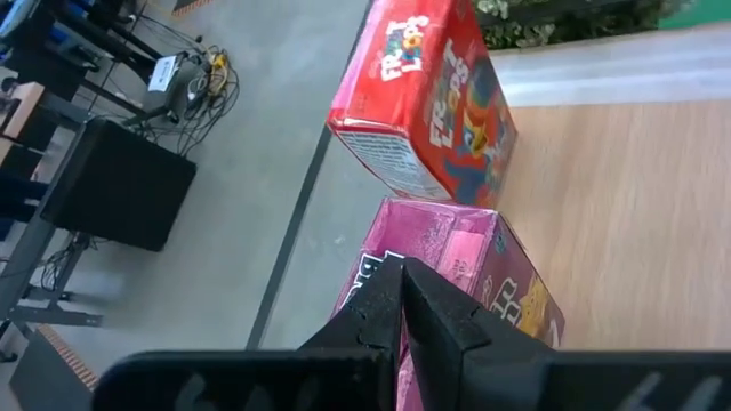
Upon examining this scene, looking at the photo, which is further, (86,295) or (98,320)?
(86,295)

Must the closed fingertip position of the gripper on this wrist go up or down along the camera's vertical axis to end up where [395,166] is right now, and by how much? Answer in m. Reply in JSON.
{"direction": "up", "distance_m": 0.037}

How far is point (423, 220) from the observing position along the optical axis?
12.7cm

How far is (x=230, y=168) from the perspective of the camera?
6.706 feet

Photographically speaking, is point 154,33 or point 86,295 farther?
point 154,33

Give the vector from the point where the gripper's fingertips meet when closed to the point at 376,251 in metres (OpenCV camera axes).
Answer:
(-0.007, -0.004, 0.019)

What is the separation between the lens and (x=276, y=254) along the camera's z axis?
5.379ft

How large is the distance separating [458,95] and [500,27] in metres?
0.122

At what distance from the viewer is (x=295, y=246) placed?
1.599m

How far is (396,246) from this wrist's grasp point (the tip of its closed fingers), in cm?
1.9

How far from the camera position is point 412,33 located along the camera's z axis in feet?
0.464

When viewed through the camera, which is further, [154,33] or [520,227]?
[154,33]

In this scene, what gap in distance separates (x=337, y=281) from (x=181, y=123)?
180.7 cm

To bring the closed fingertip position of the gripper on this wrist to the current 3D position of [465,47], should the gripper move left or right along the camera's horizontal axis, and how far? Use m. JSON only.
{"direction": "right", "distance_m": 0.031}

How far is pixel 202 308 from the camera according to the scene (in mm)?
1762

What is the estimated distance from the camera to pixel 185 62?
2.619 meters

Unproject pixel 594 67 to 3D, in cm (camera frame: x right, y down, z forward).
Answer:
(13.8, -8.6, 22.4)

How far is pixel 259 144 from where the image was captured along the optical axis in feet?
6.501

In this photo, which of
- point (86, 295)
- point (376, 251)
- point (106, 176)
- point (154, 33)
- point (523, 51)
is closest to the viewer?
point (376, 251)

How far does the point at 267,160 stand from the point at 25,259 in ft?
4.593

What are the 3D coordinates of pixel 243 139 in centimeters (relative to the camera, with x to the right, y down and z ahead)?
(-70.1, -38.8, 207.5)

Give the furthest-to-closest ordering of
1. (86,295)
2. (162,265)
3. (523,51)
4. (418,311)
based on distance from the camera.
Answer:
(86,295), (162,265), (523,51), (418,311)

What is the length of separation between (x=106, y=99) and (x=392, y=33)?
3269 mm

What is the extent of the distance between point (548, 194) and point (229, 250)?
1.794m

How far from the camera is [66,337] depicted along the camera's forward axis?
92.47 inches

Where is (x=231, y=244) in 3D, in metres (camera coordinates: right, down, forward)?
(-0.675, 0.176, 1.814)

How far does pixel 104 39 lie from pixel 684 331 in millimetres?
3468
